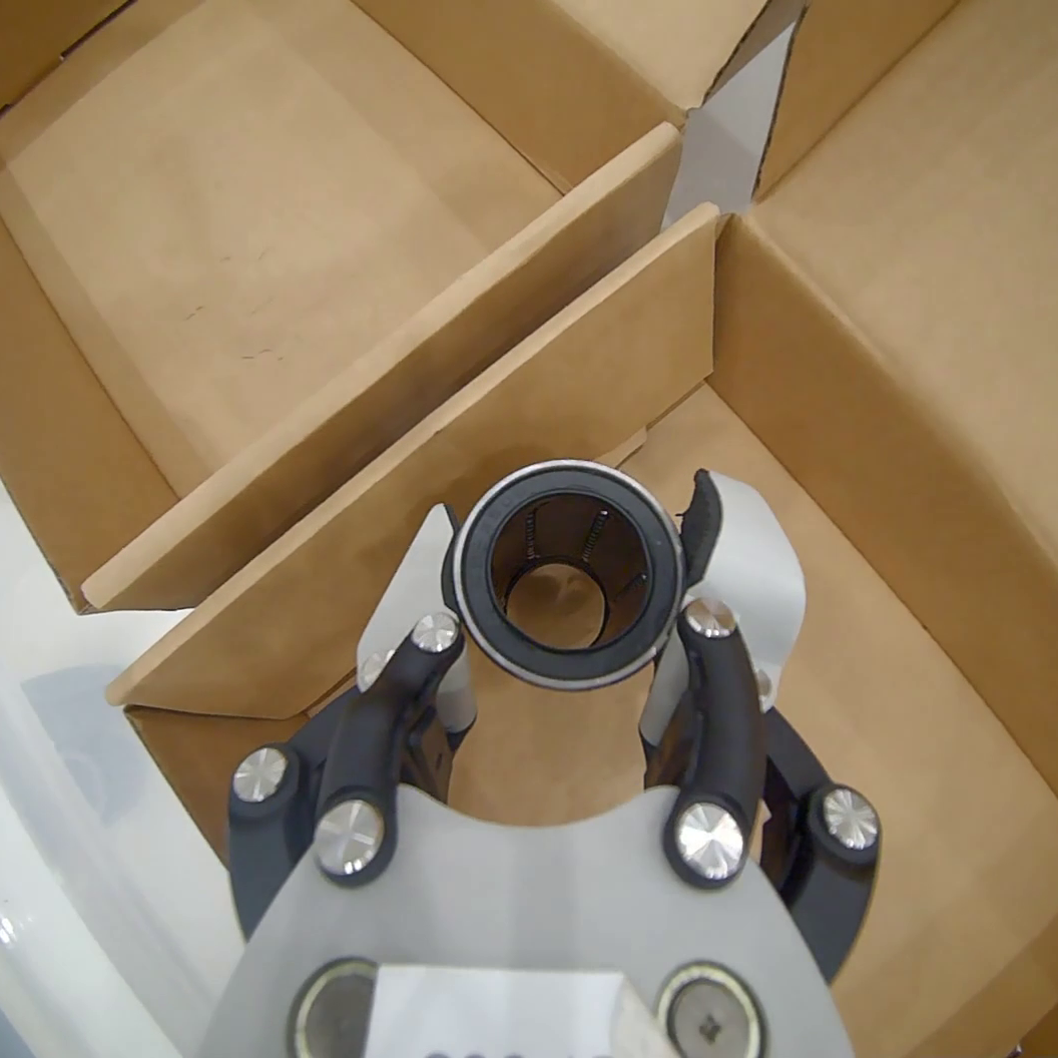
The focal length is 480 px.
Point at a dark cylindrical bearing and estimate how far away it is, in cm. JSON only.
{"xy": [582, 516], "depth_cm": 11.6}
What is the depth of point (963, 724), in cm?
16.7
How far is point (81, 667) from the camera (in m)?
0.18
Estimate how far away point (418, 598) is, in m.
0.10
